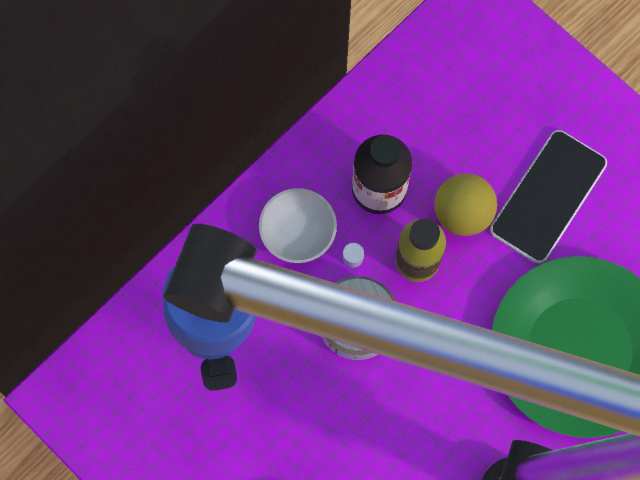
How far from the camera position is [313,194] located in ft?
5.264

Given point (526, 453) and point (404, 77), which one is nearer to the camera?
point (526, 453)

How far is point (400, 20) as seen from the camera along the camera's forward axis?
8.353 feet

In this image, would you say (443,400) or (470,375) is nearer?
(470,375)

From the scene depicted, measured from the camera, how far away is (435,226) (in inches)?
59.32

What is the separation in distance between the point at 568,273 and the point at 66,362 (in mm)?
541

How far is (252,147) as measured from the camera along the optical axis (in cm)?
233.2

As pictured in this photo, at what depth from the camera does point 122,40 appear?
163.9 cm

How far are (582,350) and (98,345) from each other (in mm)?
512

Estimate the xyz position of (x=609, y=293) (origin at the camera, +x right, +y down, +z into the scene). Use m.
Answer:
(0.309, 0.057, 1.592)

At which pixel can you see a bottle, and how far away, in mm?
[420,250], 1516 mm

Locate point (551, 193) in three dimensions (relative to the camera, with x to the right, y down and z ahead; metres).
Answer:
(0.252, -0.051, 1.623)

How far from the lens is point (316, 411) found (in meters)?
1.564

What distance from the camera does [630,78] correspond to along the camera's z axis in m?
2.520

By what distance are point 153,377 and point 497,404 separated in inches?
14.29

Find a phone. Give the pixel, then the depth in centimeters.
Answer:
(548,196), 162.2 centimeters

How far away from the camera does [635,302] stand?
158.5 centimetres

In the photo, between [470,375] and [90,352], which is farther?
[90,352]

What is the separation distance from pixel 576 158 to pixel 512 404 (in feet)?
0.923
